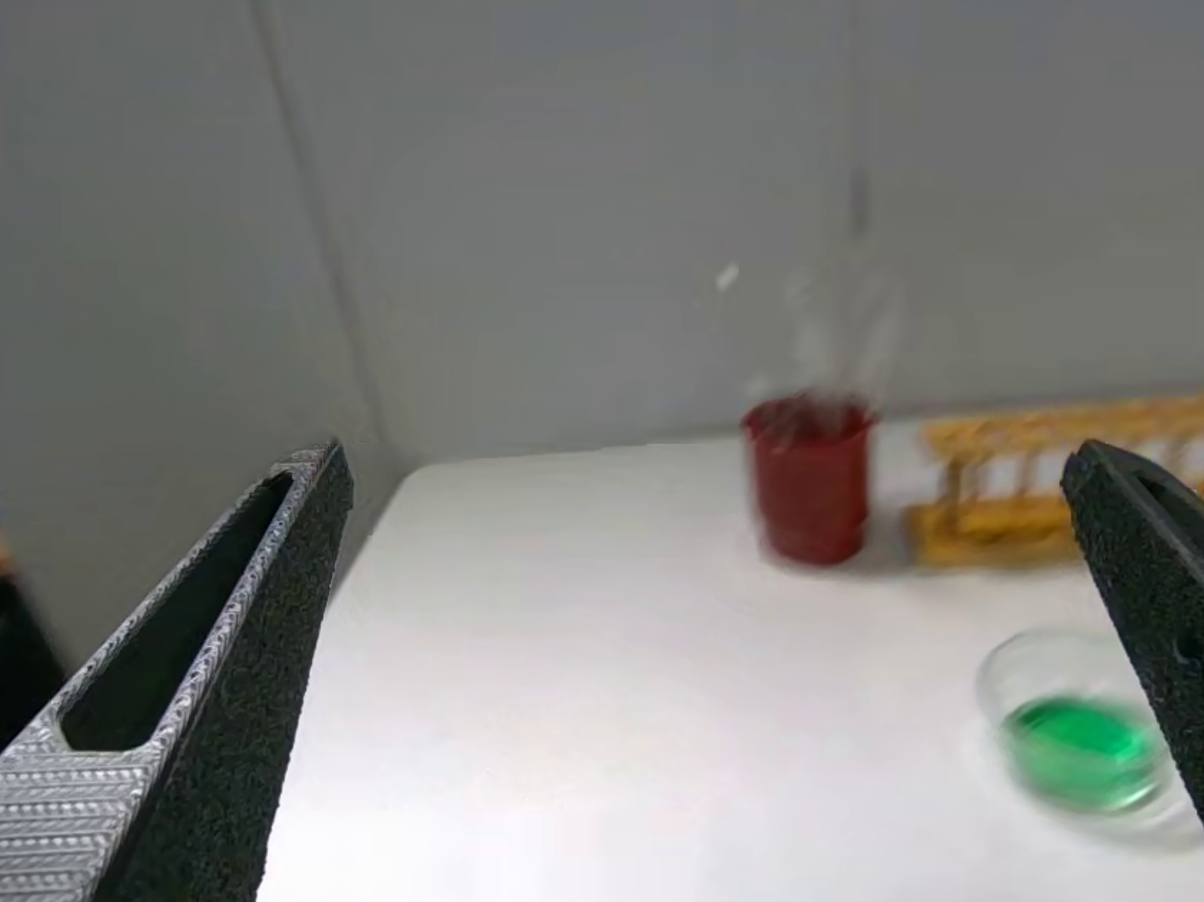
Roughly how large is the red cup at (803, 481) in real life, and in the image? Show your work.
Physical size ~ 10.6 cm
Opposite edges: (798, 562), (810, 398)
Apparent size = sqrt((810 - 798)**2 + (562 - 398)**2) = 164 px
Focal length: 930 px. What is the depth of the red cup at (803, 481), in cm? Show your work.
Distance = focal length * physical size / apparent size = 930 * 10.6 / 164 = 60.1 cm
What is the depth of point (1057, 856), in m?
0.379
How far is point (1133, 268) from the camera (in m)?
0.675
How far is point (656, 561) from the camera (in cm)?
60.2
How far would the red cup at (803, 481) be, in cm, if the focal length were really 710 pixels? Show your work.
Distance = focal length * physical size / apparent size = 710 * 10.6 / 164 = 45.9 cm
